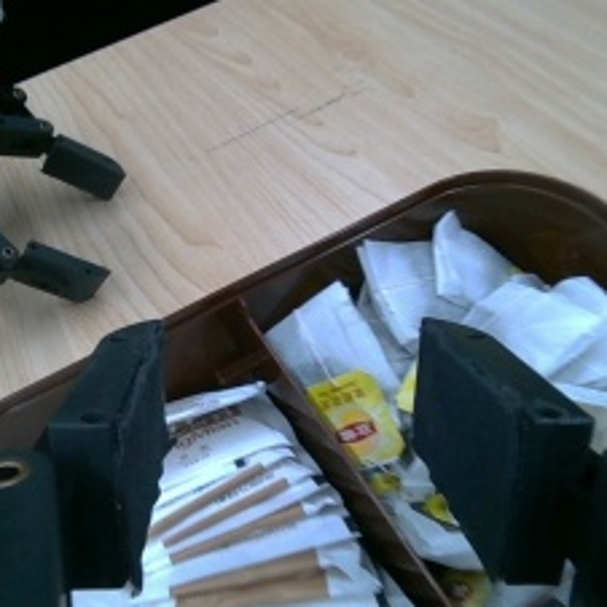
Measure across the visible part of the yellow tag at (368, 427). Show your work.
Actual size ≈ 3.2 cm
Opposite edges: (336, 379), (389, 459)
Size in pixels = √((389 − 336)² + (459 − 379)²) = 96 px
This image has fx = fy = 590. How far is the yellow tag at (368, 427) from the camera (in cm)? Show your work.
Depth = focal length × actual size / size in pixels = 590 × 3.2 / 96 = 19.7 cm
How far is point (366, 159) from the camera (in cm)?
32.3
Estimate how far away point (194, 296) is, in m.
0.28
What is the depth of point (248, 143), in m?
0.34
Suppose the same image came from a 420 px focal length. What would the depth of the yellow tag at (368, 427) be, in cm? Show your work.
Depth = focal length × actual size / size in pixels = 420 × 3.2 / 96 = 14.0 cm
